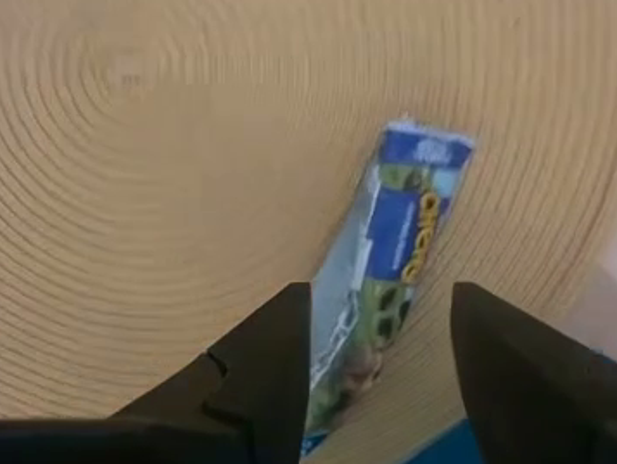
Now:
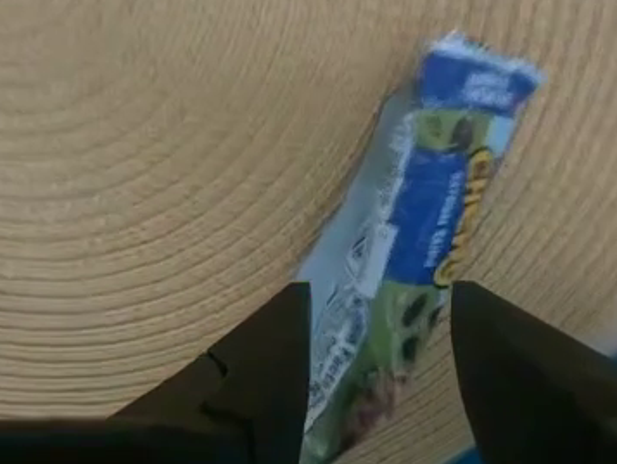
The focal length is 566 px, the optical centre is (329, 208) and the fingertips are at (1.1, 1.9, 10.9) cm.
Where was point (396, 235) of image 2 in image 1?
[371, 246]
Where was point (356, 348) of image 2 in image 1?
[350, 328]
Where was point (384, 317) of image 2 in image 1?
[366, 304]
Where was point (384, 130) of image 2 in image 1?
[365, 180]
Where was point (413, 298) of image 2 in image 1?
[385, 290]
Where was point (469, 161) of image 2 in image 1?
[421, 198]
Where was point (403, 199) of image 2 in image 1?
[374, 223]
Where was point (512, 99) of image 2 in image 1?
[452, 158]
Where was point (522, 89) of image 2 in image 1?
[459, 151]
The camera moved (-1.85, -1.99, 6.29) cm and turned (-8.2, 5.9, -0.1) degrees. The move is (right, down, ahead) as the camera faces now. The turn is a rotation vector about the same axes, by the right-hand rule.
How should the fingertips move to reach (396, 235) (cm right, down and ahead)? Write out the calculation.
Match in image 1: (371, 246)
Lens distortion: small
Without the rotation = (371, 246) rotated by (8.2, -5.9, 0.1) degrees = (313, 165)
Shift in x = 313 - 396 = -83 px
Pixels from centre = 313 - 329 = -16 px
Depth = (focal length * move right - pixels from centre * move ahead) / shift = (566 * (-1.85) - (-16) * 6.29) / (-83) = (-1047.1 - (-100.64)) / (-83) = -946.46 / (-83) = 11.4 cm
Right of the camera = (x - centre x) * depth / focal length = (396 - 329) * 11.4 / 566 = 1.3 cm
Down from the camera = (y - centre y) * depth / focal length = (235 - 208) * 11.4 / 566 = 0.5 cm
From the fingertips = (right, down, depth) - fingertips = (1.3, 0.5, 11.4) - (1.1, 1.9, 10.9) = (0.2, -1.4, 0.5) cm
If I closed now, would that point be between the fingertips? maybe
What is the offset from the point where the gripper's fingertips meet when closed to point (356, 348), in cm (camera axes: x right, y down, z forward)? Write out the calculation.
Match in image 1: (350, 328)
Lens distortion: small
Without the rotation = (350, 328) rotated by (8.2, -5.9, 0.1) degrees = (292, 245)
Shift in y = 245 - 348 = -103 px
Pixels from centre = 245 - 208 = 37 px
Depth = (focal length * move down - pixels from centre * move ahead) / shift = (566 * (-1.99) - 37 * 6.29) / (-103) = (-1126.34 - 232.73) / (-103) = -1359.07 / (-103) = 13.2 cm
Right of the camera = (x - centre x) * depth / focal length = (356 - 329) * 13.2 / 566 = 0.6 cm
Down from the camera = (y - centre y) * depth / focal length = (348 - 208) * 13.2 / 566 = 3.3 cm
From the fingertips = (right, down, depth) - fingertips = (0.6, 3.3, 13.2) - (1.1, 1.9, 10.9) = (-0.5, 1.4, 2.3) cm
If I closed now, would that point be between the fingertips? no
